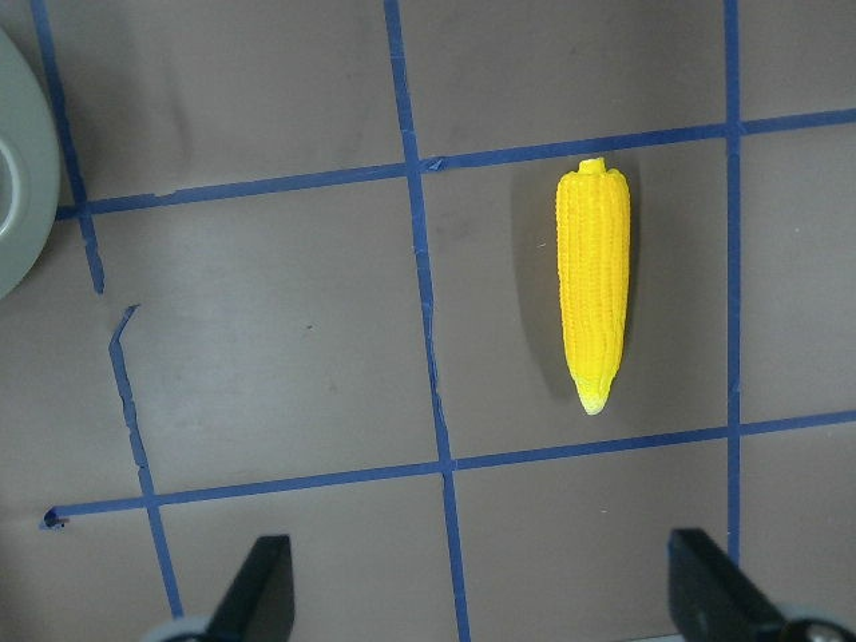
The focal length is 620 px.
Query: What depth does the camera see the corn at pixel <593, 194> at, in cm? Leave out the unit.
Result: 41.9
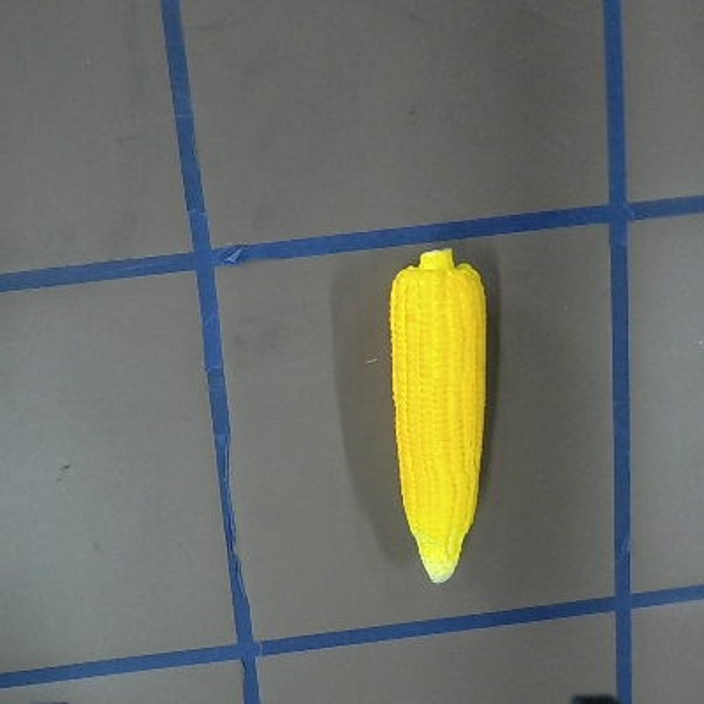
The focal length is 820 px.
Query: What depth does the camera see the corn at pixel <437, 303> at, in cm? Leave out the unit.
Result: 42.3
